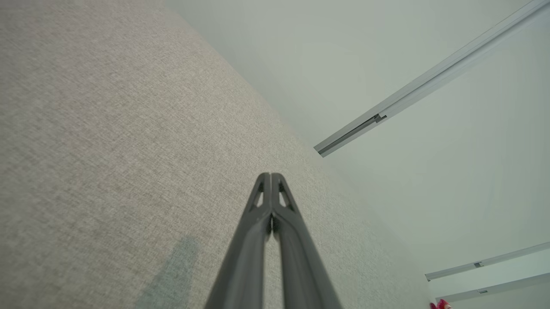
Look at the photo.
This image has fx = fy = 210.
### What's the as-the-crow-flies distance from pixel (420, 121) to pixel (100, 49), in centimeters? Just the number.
79.1

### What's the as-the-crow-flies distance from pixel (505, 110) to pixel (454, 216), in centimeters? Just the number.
47.2

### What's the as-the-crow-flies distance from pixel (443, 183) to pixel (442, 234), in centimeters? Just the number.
30.2

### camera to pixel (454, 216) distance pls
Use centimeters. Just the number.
85.6

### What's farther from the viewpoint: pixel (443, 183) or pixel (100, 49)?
pixel (443, 183)

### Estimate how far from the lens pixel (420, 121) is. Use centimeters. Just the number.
66.4

